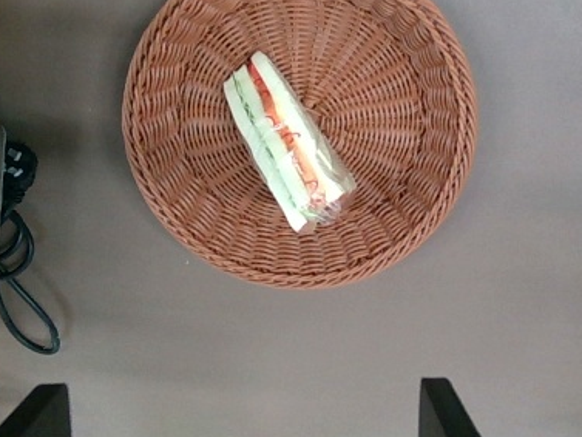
[request] Distance of the surface at (249, 115) from the lens (cm)? Reply in plain English.
[reply] 47.9 cm from the camera.
[request] Which is closer to where the photo was taken from, the surface at (304, 414) or the surface at (493, 145)? Reply in plain English.
[reply] The surface at (493, 145), I think.
[request] distance from camera to the surface at (182, 325) (cm)? Reply in plain English.
[reply] Depth: 64.0 cm.
[request] Measure how far the surface at (182, 325) and the surface at (116, 181) are from each other. Use cm. Reply in plain English.
[reply] roughly 16.8 cm
[request] How far is the surface at (116, 181) from me, looking through this camera (cm)? Reply in plain English.
[reply] It's about 57.7 cm away.
[request] What's the distance to the surface at (96, 201) from the camera position (cm)? Reply in plain English.
[reply] Estimated at 58.7 cm.
[request] Could you estimate how far the surface at (417, 91) is from the camera (cm)? Reply in plain English.
[reply] It's 52.1 cm away.
